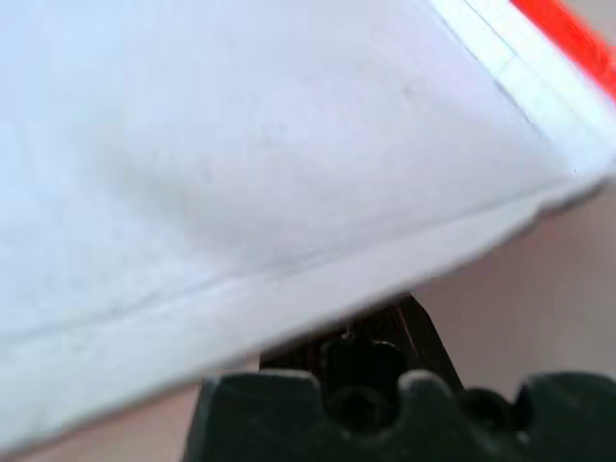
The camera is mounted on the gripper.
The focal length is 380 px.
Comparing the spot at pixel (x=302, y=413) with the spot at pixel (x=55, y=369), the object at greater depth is the spot at pixel (x=55, y=369).
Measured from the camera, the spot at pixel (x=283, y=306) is 13.3cm away.
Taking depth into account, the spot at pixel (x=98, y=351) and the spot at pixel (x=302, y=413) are 12.2cm apart.
